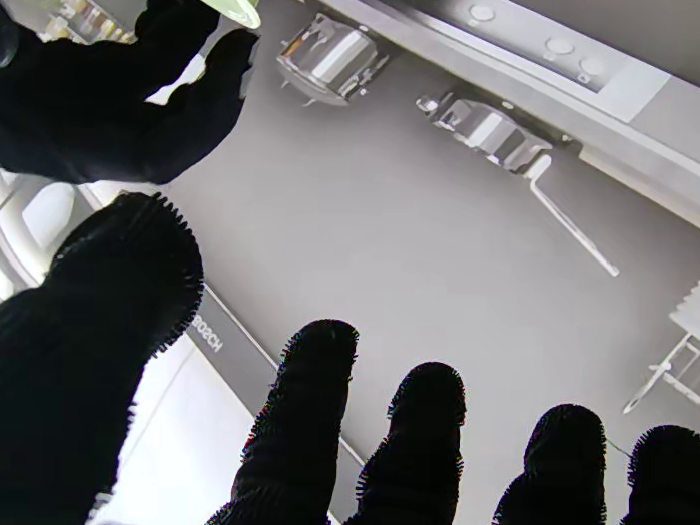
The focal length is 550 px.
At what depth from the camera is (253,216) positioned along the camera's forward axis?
2.064ft

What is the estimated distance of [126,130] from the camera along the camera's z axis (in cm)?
21.7

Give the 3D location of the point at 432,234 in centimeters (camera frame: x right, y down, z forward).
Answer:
(8.0, -2.7, 52.7)

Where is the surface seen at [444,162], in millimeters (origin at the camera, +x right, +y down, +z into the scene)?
(95, -100, 546)

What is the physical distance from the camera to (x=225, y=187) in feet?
2.171

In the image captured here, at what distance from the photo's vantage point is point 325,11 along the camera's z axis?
682 mm

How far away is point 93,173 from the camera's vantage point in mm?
224

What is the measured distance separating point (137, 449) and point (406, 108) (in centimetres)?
46.9

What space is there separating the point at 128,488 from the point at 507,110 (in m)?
0.556

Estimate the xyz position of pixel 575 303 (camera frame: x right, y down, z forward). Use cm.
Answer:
(18.8, 3.4, 45.1)

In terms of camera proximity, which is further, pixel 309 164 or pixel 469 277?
pixel 309 164

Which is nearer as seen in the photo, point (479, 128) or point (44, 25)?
point (479, 128)

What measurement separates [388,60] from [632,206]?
31.2cm

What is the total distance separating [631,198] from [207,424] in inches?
18.05

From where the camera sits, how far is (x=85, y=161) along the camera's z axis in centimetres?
22.0

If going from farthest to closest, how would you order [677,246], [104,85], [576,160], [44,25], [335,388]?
[44,25]
[576,160]
[677,246]
[104,85]
[335,388]

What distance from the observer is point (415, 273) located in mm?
521

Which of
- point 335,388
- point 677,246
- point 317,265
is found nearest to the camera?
point 335,388

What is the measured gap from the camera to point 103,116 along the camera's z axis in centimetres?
21.9

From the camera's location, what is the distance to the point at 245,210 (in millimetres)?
639

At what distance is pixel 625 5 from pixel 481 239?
220 millimetres

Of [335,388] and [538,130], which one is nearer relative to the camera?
[335,388]
